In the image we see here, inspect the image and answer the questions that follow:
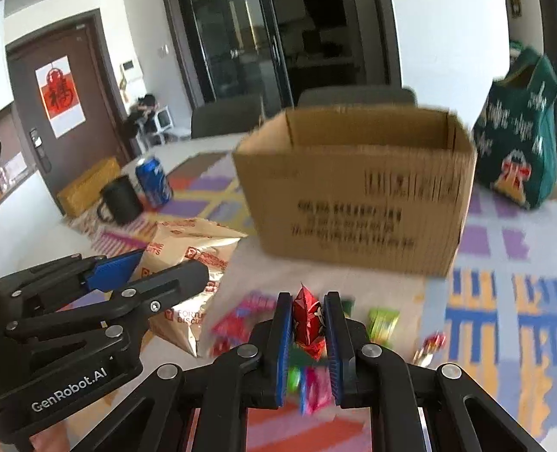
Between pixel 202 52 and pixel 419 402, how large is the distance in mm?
2193

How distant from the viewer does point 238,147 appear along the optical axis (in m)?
0.270

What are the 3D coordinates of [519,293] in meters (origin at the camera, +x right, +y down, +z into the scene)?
(0.265, 0.076, 0.195)

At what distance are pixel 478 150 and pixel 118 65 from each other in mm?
2573

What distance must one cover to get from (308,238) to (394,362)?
0.753ft

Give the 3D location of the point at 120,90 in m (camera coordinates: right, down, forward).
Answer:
(-1.431, -1.175, 1.808)

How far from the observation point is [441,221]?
0.668 feet

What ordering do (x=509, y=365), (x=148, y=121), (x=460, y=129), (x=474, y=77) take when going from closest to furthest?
(x=509, y=365) → (x=460, y=129) → (x=474, y=77) → (x=148, y=121)

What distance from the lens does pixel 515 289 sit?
0.659ft

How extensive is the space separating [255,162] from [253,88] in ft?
5.681

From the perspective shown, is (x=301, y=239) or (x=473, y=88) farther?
(x=473, y=88)

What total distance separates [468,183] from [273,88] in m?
1.741

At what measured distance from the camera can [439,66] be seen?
962mm

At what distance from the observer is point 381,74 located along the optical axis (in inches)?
50.83

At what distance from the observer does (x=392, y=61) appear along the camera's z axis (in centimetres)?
107.1

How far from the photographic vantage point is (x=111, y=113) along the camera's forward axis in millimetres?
1911

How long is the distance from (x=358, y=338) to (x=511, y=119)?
395mm

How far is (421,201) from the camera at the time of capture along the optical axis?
201 millimetres

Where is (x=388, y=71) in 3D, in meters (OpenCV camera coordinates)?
(0.561, -0.832, 1.148)

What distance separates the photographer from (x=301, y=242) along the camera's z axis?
0.996ft

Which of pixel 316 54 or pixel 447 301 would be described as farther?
pixel 316 54

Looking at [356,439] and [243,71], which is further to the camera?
[243,71]

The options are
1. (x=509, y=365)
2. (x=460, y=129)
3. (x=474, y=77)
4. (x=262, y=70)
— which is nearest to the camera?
(x=509, y=365)
